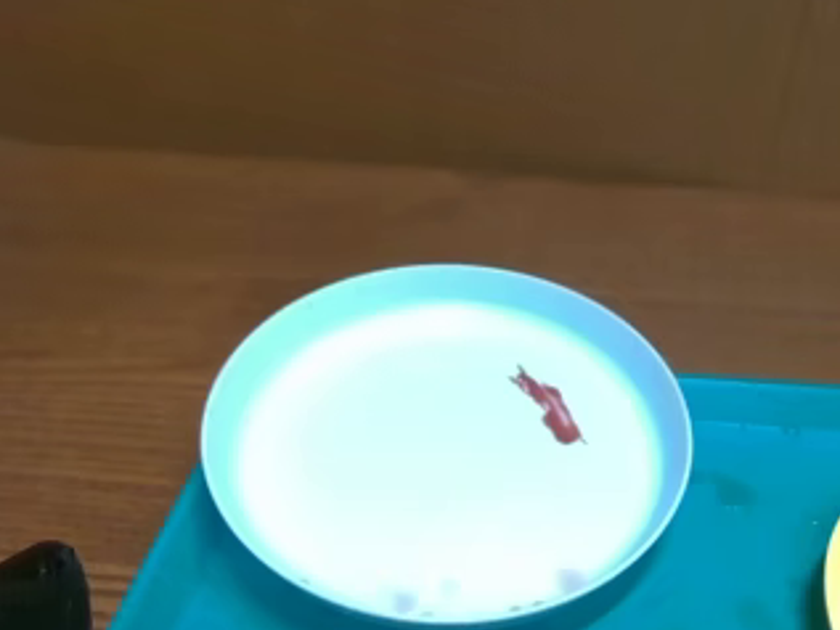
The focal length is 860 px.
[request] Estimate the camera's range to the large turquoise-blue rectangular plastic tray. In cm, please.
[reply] 32.7
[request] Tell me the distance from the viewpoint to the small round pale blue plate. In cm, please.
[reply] 34.7
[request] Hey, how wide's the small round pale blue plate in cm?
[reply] 18.2
